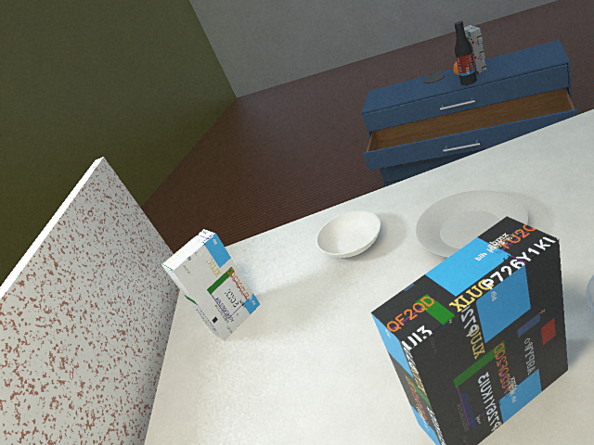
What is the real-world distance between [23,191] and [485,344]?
2.701 m

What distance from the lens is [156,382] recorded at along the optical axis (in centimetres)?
78.7

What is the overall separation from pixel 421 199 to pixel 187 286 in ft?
1.593

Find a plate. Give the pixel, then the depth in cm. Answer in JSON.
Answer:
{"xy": [464, 219], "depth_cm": 77.8}

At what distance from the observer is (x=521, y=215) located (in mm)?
713

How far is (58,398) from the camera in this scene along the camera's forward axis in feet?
1.862

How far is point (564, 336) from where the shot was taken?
1.563 ft

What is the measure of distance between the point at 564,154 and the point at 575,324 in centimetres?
40.2

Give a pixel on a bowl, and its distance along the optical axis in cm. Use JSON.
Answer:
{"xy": [348, 234], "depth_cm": 87.3}

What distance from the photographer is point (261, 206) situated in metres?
2.540

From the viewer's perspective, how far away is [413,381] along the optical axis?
0.423 meters

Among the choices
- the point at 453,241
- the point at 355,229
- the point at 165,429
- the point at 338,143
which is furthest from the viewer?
the point at 338,143

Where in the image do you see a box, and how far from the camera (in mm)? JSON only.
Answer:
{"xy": [479, 333], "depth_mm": 404}

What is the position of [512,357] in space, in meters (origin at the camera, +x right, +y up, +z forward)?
(0.221, -0.139, 0.446)

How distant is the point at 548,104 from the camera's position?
66.42 inches

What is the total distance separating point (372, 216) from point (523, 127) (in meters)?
1.012

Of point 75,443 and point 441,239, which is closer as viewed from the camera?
point 75,443

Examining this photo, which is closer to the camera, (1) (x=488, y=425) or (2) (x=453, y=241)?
(1) (x=488, y=425)

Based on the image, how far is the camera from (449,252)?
2.342ft

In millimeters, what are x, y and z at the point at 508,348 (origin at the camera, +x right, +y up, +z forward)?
(211, -126, 436)
